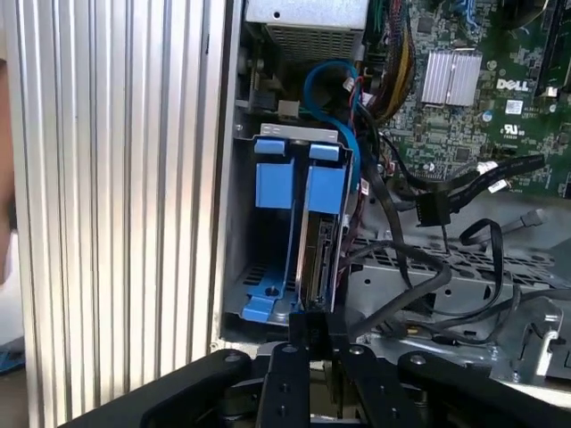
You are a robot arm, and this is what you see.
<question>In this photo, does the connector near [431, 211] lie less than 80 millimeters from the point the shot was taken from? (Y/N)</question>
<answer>N.</answer>
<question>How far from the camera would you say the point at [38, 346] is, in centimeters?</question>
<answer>Roughly 44.9 centimeters.</answer>
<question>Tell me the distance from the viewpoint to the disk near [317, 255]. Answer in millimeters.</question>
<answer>Roughly 217 millimeters.</answer>
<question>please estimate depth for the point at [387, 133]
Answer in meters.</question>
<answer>Roughly 0.317 meters.</answer>
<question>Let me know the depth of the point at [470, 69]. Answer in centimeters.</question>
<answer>Roughly 29.5 centimeters.</answer>
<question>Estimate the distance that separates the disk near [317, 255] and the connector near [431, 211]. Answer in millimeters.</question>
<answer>Roughly 87 millimeters.</answer>
